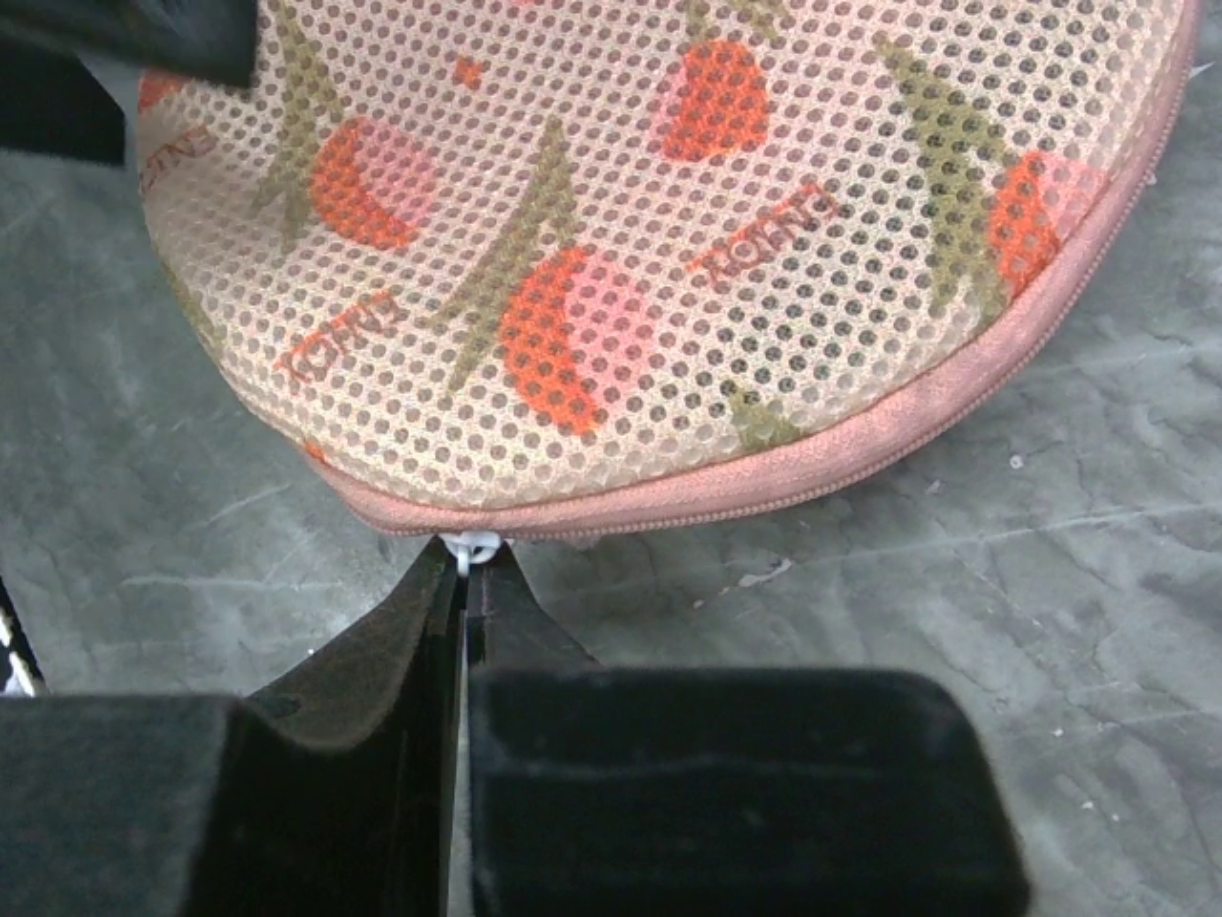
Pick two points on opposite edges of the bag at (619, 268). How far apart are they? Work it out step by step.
Actual span: about 14.0 cm
Endpoints: (167, 268), (1093, 268)
Span in pixels = 1093 - 167 = 926 px
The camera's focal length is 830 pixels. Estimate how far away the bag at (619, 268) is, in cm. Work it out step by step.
Distance = focal length * actual span / span in pixels = 830 * 14.0 / 926 = 12.5 cm
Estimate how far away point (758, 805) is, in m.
0.03
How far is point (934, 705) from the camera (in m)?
0.03
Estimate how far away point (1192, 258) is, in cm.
15.0
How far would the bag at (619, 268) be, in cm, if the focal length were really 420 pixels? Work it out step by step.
Distance = focal length * actual span / span in pixels = 420 * 14.0 / 926 = 6.3 cm
